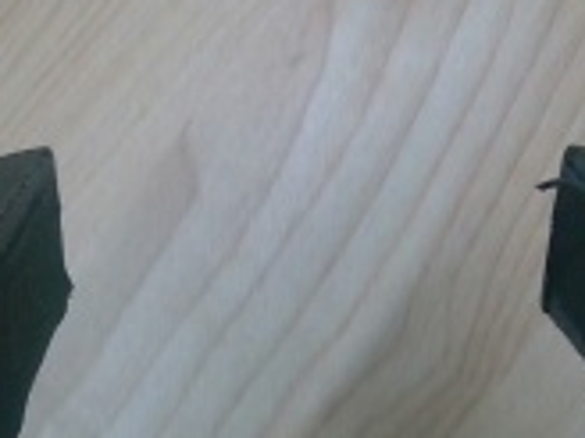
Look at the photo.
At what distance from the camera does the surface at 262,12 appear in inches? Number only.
7.1
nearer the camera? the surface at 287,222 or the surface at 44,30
surface at 287,222
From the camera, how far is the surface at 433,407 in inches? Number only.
5.7
